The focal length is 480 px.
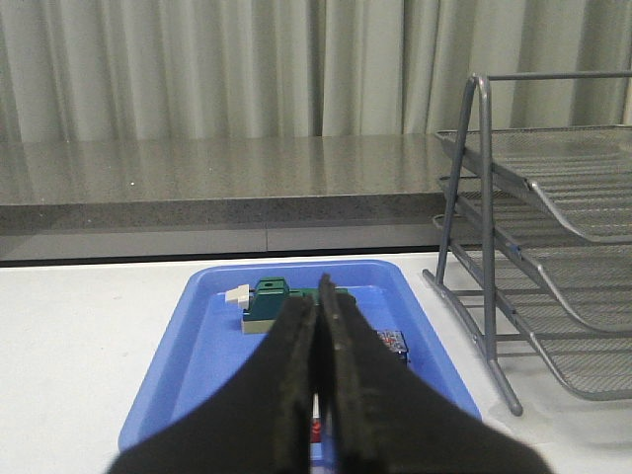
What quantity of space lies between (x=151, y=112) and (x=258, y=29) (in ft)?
1.096

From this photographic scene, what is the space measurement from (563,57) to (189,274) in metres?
1.038

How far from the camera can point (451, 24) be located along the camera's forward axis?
1152 mm

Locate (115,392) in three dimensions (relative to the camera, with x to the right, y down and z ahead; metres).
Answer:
(-0.181, 0.159, 0.439)

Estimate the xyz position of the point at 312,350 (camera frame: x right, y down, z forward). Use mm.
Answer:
(-1, 29, 102)

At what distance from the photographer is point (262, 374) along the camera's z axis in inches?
3.20

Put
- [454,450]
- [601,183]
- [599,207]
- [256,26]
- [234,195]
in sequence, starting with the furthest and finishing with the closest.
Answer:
[256,26] > [234,195] > [601,183] > [599,207] > [454,450]

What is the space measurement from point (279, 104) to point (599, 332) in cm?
100.8

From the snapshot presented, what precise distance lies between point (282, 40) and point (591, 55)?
753 mm

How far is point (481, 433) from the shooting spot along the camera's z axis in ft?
0.210

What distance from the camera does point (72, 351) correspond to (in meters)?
0.504

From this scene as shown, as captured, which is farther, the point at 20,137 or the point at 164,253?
the point at 20,137

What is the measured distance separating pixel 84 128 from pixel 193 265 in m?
0.690

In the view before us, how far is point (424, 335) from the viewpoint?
46.2 cm

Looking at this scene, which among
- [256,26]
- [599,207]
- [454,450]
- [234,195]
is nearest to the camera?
[454,450]

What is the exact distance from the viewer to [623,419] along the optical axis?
1.290ft

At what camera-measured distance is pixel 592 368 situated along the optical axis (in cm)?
43.6

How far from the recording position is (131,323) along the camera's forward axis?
553 millimetres

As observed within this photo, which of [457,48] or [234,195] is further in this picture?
[457,48]

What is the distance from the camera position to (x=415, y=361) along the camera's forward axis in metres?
0.461

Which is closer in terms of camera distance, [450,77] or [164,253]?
[164,253]

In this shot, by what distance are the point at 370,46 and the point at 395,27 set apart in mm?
72

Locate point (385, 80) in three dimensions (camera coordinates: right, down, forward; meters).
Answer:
(0.166, -0.325, 1.172)
